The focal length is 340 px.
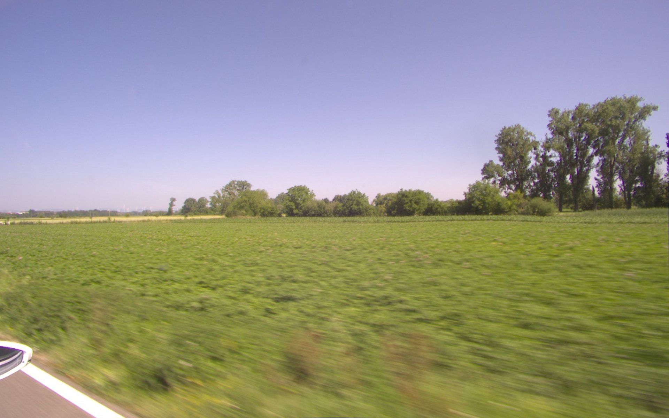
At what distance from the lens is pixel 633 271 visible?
8635 millimetres

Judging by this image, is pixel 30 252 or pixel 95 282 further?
pixel 30 252

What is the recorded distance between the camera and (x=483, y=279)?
7.84m

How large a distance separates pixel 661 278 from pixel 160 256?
1544 cm

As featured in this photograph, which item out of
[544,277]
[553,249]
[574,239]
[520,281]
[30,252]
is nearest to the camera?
[520,281]

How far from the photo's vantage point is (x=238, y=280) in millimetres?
8874

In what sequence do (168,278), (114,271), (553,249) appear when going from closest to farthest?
(168,278) → (114,271) → (553,249)

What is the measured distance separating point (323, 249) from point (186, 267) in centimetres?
684

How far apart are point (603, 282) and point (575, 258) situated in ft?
14.3

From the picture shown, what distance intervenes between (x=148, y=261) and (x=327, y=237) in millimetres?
15440

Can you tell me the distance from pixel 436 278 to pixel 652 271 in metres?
5.57

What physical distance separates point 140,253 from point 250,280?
949 centimetres

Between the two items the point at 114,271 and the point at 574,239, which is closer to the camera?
the point at 114,271

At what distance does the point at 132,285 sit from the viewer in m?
7.53

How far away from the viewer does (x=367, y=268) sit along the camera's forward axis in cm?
1022

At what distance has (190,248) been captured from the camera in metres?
18.3

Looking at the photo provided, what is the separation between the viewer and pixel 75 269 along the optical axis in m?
10.3

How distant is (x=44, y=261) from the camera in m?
11.9

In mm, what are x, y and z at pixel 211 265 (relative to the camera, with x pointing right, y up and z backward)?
(-3894, -1530, -10796)

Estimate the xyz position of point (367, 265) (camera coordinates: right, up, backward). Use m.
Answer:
(1.07, -1.60, -11.31)

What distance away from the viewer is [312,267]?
1018cm

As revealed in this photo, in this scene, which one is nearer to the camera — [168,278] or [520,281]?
[520,281]

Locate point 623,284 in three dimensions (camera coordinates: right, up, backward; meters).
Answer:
(6.11, -1.41, -7.23)
